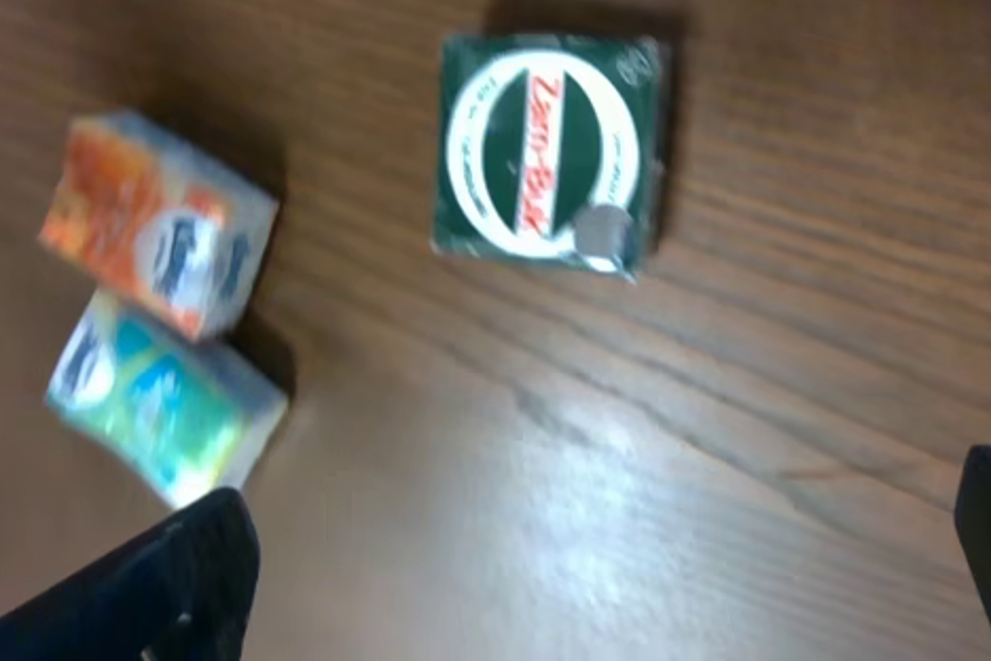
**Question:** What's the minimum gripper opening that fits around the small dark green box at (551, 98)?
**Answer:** 6.3cm

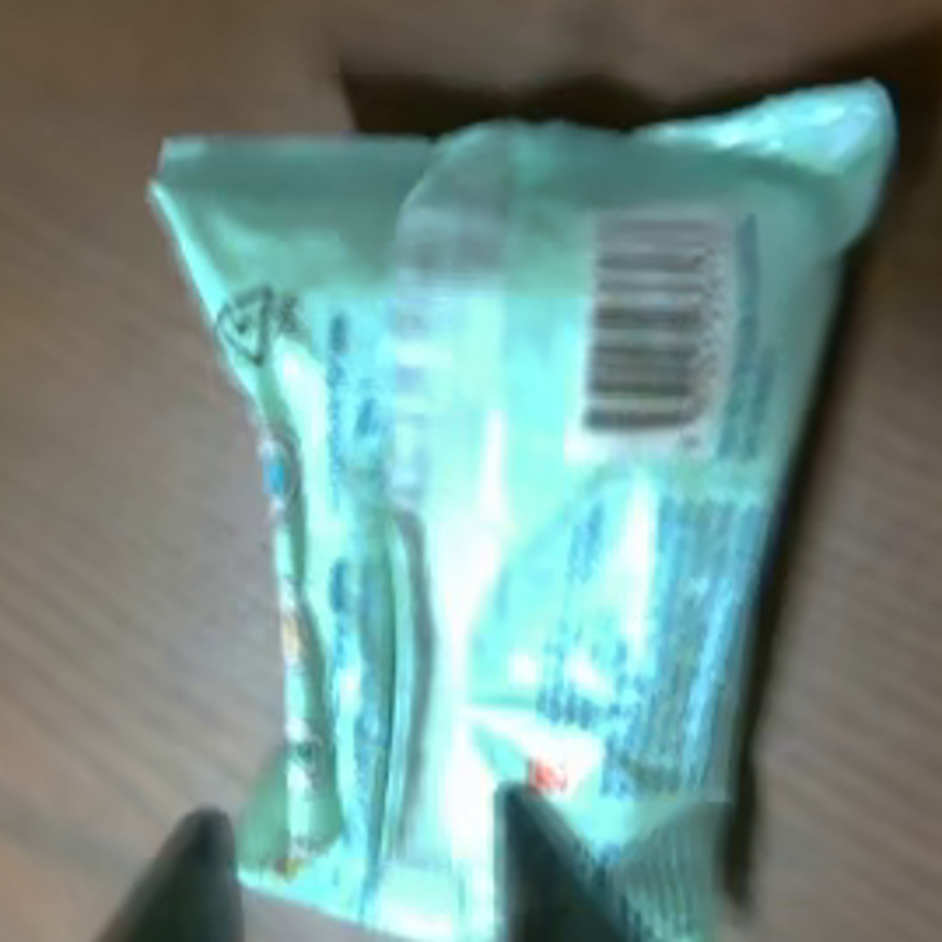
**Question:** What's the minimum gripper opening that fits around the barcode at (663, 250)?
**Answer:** 1.4cm

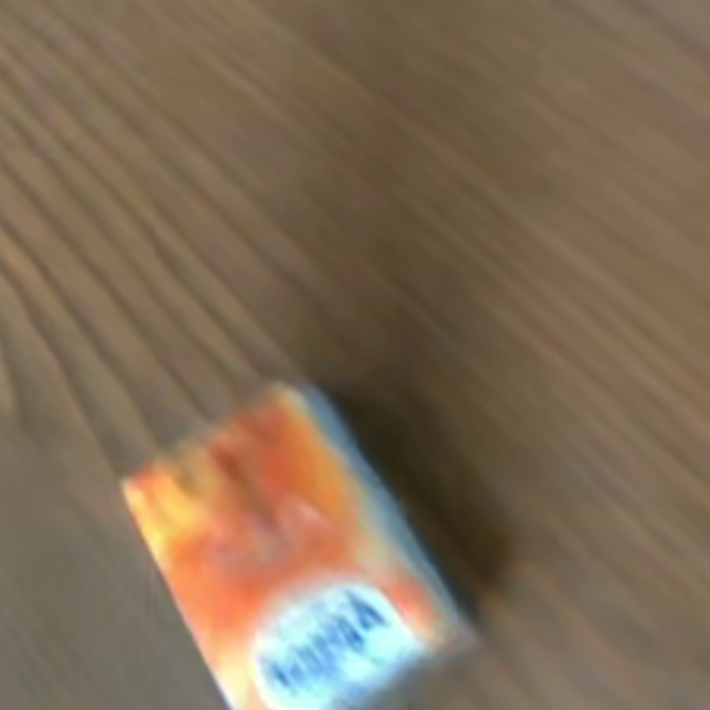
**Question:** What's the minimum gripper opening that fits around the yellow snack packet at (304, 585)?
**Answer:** 5.4cm

